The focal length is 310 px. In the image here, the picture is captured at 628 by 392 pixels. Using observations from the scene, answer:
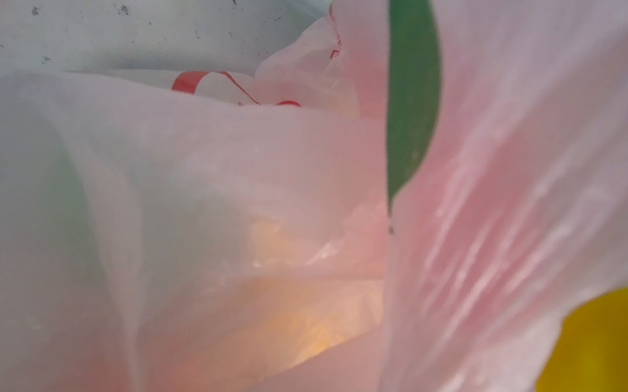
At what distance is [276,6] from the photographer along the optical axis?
0.211m

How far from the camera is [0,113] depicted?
0.141 meters

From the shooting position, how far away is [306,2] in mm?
222

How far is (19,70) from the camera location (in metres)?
0.147

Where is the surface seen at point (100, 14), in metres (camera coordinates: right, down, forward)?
(-0.108, -0.085, 0.165)

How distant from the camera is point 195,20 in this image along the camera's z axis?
0.186 meters

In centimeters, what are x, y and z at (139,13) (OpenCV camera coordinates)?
(-9.2, -8.9, 17.3)

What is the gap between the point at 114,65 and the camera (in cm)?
16.5

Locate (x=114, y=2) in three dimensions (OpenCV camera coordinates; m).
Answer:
(-0.102, -0.092, 0.168)

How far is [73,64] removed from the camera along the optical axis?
15.7 cm

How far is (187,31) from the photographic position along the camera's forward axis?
0.183 m

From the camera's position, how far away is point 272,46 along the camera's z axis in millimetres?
207
